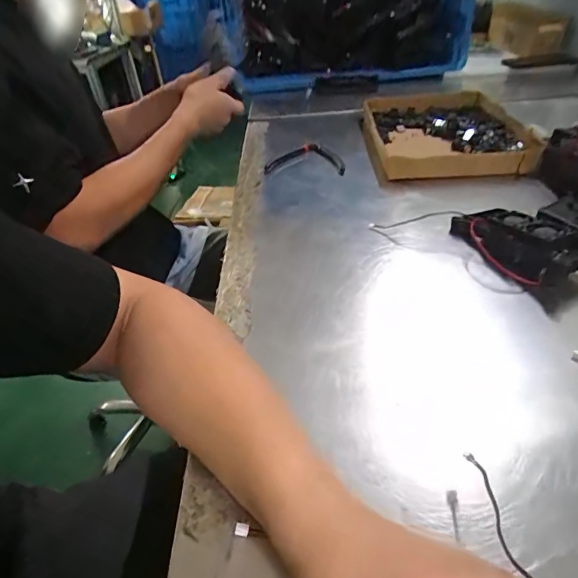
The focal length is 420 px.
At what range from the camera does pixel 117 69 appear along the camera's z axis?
96.94 inches

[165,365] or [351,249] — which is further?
[351,249]

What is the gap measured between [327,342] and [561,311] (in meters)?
0.235

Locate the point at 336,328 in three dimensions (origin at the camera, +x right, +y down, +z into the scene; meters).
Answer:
(0.046, 0.037, 0.398)

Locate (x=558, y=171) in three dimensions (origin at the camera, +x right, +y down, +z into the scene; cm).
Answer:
(37.8, -16.5, 58.4)

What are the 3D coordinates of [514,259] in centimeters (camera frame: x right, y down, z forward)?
(24.1, -3.1, 44.4)

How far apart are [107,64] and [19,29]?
186.0 cm

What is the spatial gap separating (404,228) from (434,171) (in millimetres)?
167

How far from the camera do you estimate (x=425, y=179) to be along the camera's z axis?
63.0cm

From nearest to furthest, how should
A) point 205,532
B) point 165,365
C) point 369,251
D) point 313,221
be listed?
point 205,532 < point 165,365 < point 369,251 < point 313,221

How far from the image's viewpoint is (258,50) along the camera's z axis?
3.848 ft

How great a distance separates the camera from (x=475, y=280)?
0.449 m

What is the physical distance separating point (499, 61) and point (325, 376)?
116.5 cm

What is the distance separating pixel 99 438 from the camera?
1.221m

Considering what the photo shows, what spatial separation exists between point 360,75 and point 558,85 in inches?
23.08

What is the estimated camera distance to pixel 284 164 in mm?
739

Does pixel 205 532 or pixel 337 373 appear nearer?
pixel 205 532

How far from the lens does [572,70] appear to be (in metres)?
1.063

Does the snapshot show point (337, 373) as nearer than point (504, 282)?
Yes

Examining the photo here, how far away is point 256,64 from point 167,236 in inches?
25.49

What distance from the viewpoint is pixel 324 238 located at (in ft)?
1.733

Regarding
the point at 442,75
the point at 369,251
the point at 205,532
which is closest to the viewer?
the point at 205,532

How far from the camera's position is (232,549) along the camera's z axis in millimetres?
257
